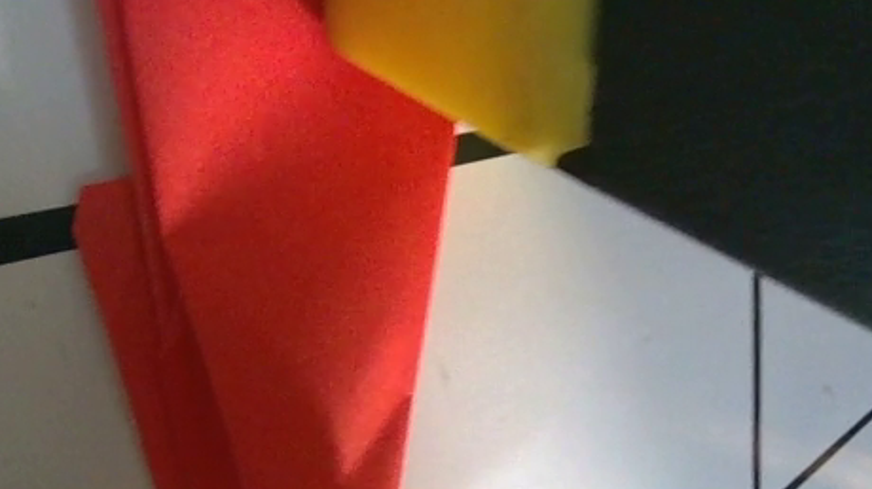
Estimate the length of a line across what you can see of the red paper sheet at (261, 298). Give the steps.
True size ≈ 3.8 cm
Opposite edges: (100, 296), (426, 301)
Apparent size = √((426 - 100)² + (301 - 296)²) = 326 px
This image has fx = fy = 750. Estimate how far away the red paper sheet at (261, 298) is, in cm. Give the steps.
Depth = focal length × true size / apparent size = 750 × 3.8 / 326 = 8.7 cm
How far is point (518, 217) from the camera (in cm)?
11.0
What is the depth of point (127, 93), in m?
0.070
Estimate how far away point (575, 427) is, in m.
0.128
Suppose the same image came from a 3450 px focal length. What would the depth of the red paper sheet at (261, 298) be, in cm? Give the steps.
Depth = focal length × true size / apparent size = 3450 × 3.8 / 326 = 40.2 cm
